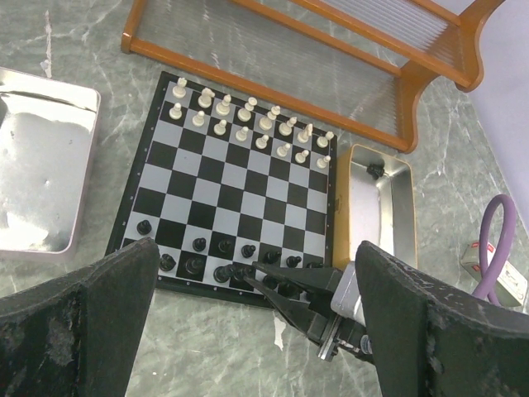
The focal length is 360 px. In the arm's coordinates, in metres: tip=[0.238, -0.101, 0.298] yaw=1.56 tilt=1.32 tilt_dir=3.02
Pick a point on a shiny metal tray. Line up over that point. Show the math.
Shiny metal tray: pixel (4, 207)
Spot straight below the gripper: (156, 309)
Offset right in the picture ≈ -0.168 m
Offset up in the picture ≈ 0.092 m
Picture right, in the arm's axes = (cos(yaw), sin(yaw)) = (cos(1.56), sin(1.56)) = (0.011, 1.000)
Picture up, in the arm's axes = (-sin(yaw), cos(yaw)) = (-1.000, 0.011)
Move = offset right × picture right + offset up × picture up = -0.168 × (0.011, 1.000) + 0.092 × (-1.000, 0.011) = (-0.094, -0.167) m
Target = tip + move = (0.238, -0.101) + (-0.094, -0.167) = (0.144, -0.268) m
Distance to move = √((-0.094)² + (-0.167)²) = 0.192 m
Lined up to begin with (within 0.02 m)? 0.192 ≥ 0.02, so no
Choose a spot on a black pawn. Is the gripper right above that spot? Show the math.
Black pawn: pixel (143, 227)
Spot straight below the gripper: (156, 309)
Offset right in the picture ≈ -0.030 m
Offset up in the picture ≈ 0.084 m
Picture right, in the arm's axes = (cos(yaw), sin(yaw)) = (cos(1.56), sin(1.56)) = (0.011, 1.000)
Picture up, in the arm's axes = (-sin(yaw), cos(yaw)) = (-1.000, 0.011)
Move = offset right × picture right + offset up × picture up = -0.030 × (0.011, 1.000) + 0.084 × (-1.000, 0.011) = (-0.084, -0.029) m
Target = tip + move = (0.238, -0.101) + (-0.084, -0.029) = (0.154, -0.130) m
Distance to move = √((-0.084)² + (-0.029)²) = 0.089 m
Lined up (within 0.02 m)? 0.089 ≥ 0.02, so no
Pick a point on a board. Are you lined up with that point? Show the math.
Board: pixel (213, 189)
Spot straight below the gripper: (156, 309)
Offset right in the picture ≈ 0.048 m
Offset up in the picture ≈ 0.149 m
Picture right, in the arm's axes = (cos(yaw), sin(yaw)) = (cos(1.56), sin(1.56)) = (0.011, 1.000)
Picture up, in the arm's axes = (-sin(yaw), cos(yaw)) = (-1.000, 0.011)
Move = offset right × picture right + offset up × picture up = 0.048 × (0.011, 1.000) + 0.149 × (-1.000, 0.011) = (-0.148, 0.050) m
Target = tip + move = (0.238, -0.101) + (-0.148, 0.050) = (0.090, -0.051) m
Distance to move = √((-0.148)² + 0.050²) = 0.156 m
Lined up (within 0.02 m)? 0.156 ≥ 0.02, so no
